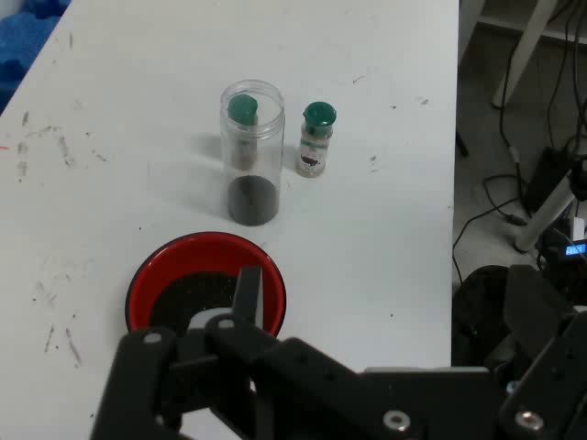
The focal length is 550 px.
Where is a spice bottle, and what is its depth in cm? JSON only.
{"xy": [316, 139], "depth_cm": 64.6}
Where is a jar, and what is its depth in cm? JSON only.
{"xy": [252, 156], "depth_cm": 55.0}
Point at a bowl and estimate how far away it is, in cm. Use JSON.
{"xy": [148, 276], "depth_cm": 56.9}
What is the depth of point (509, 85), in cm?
146.5
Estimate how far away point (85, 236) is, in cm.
64.5
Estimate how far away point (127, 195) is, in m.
0.677
